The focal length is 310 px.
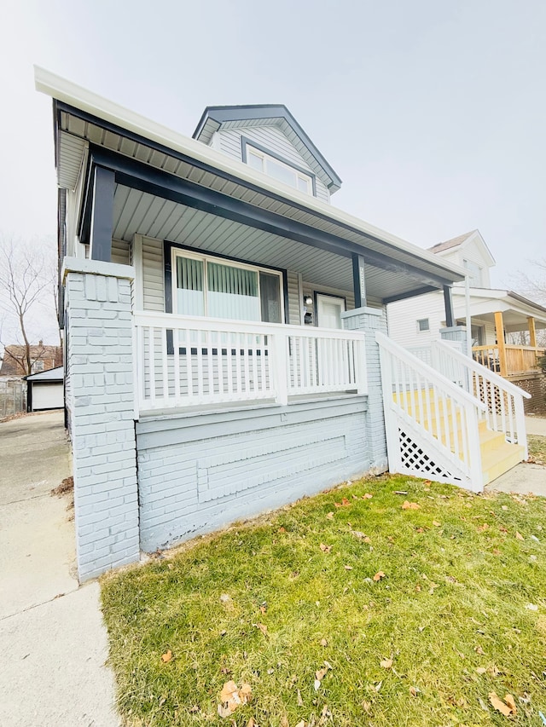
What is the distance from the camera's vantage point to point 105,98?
2.63 metres

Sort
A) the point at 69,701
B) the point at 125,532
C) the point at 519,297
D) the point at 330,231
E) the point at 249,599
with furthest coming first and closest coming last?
the point at 519,297
the point at 330,231
the point at 125,532
the point at 249,599
the point at 69,701

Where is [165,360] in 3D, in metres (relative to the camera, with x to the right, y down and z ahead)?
(-1.03, -0.02, 2.99)

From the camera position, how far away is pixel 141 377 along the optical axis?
9.39 feet

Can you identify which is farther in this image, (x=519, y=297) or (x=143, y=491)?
(x=519, y=297)

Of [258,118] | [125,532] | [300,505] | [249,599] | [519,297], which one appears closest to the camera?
[249,599]

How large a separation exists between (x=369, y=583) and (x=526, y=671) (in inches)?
36.3

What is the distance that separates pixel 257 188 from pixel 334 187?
6.19 m

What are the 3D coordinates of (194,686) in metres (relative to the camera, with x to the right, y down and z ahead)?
(-0.39, 1.63, 1.58)

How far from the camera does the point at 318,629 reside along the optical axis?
1912 mm

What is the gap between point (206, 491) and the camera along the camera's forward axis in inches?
125

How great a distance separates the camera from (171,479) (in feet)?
9.67

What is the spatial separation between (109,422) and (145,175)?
249 centimetres

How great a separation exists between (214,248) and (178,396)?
3309mm

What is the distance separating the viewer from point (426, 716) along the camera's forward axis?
1.41 m

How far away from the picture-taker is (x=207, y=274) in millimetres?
5520

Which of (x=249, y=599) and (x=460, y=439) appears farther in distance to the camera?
(x=460, y=439)

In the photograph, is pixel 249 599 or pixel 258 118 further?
pixel 258 118

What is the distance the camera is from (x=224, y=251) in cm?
558

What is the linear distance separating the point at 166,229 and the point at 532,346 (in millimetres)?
15755

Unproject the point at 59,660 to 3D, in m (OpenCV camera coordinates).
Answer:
(-1.20, 1.68, 1.76)

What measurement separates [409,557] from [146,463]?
7.88 feet

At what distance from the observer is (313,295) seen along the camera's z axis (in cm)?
745
